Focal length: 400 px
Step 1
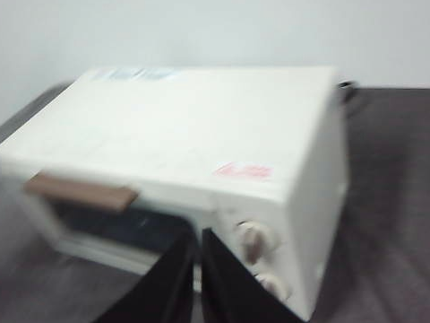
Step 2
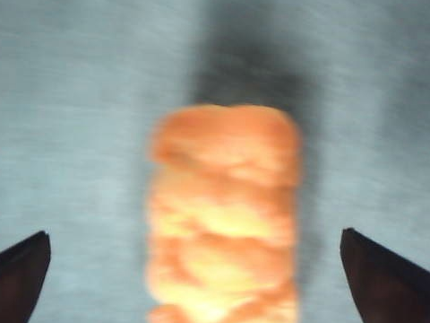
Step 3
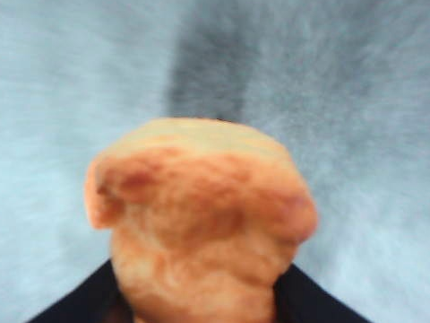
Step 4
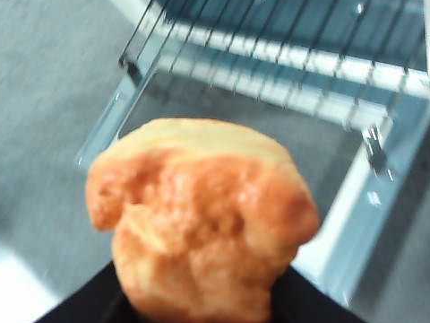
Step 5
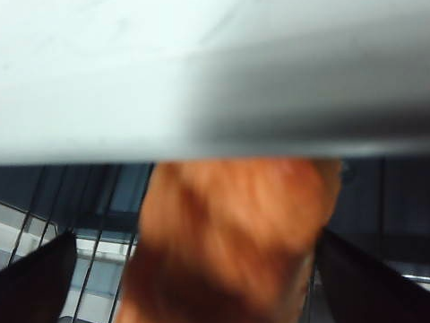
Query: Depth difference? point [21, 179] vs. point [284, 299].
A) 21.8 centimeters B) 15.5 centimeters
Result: B
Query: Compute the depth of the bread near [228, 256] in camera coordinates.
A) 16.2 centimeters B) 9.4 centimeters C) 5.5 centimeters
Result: B
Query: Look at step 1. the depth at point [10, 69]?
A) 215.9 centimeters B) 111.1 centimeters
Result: B
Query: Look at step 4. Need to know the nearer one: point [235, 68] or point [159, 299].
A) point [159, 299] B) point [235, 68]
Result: A
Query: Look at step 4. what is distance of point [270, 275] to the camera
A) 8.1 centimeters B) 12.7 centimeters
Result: A
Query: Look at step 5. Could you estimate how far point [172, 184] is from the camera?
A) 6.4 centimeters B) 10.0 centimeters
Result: B
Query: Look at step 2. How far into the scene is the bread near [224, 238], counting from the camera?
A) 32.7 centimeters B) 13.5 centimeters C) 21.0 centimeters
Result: B
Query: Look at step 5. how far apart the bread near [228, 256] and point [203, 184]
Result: 1.7 centimeters
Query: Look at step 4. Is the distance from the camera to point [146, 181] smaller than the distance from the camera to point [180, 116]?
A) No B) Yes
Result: B
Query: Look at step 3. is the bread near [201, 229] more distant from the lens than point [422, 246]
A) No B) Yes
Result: A
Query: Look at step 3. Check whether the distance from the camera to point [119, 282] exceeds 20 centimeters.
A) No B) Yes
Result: A
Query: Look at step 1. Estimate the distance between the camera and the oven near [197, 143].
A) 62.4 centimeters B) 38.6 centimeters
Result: B
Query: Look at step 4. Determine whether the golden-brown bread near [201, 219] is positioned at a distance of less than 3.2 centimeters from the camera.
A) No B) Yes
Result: A
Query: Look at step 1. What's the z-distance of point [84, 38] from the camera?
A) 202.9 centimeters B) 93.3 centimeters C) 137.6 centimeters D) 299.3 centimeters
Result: B
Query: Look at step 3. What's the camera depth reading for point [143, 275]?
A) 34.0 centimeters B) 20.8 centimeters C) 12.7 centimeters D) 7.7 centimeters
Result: D
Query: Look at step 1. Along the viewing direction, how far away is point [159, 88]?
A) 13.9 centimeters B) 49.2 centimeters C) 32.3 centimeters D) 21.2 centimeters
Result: B
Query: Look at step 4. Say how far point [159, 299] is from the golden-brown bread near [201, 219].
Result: 1.7 centimeters
